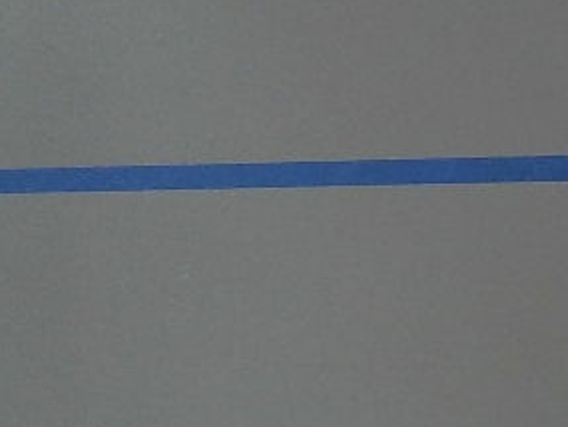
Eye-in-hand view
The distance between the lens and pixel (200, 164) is 38.0 centimetres.
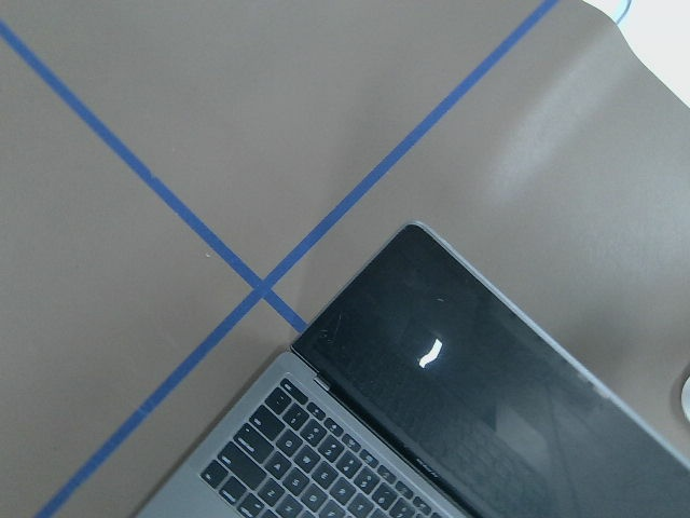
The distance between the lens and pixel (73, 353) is 40.8 centimetres.
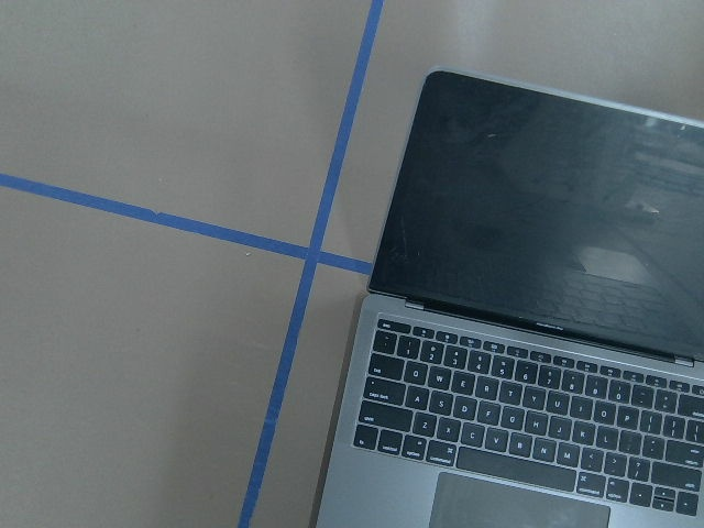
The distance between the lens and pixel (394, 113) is 43.7 centimetres.
